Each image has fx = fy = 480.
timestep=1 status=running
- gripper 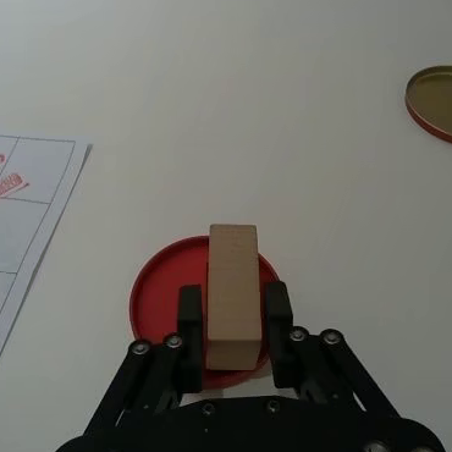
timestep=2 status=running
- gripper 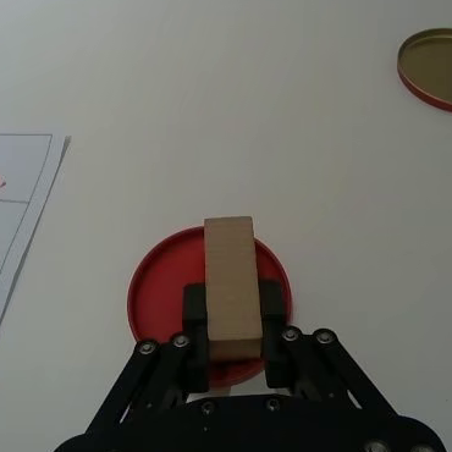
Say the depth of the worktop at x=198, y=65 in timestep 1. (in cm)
31.1
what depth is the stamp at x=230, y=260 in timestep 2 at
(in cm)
16.8
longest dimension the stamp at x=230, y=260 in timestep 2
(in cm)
4.9
